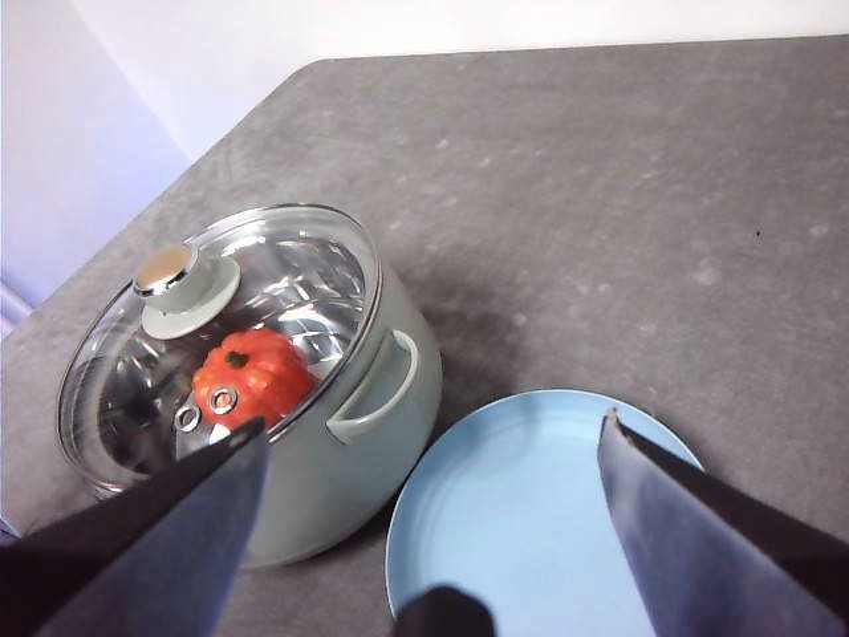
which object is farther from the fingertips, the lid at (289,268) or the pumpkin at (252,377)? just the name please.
the lid
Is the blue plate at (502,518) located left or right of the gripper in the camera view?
right
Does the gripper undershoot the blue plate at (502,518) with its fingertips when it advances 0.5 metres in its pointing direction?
no
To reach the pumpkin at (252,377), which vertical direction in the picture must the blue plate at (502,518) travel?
up
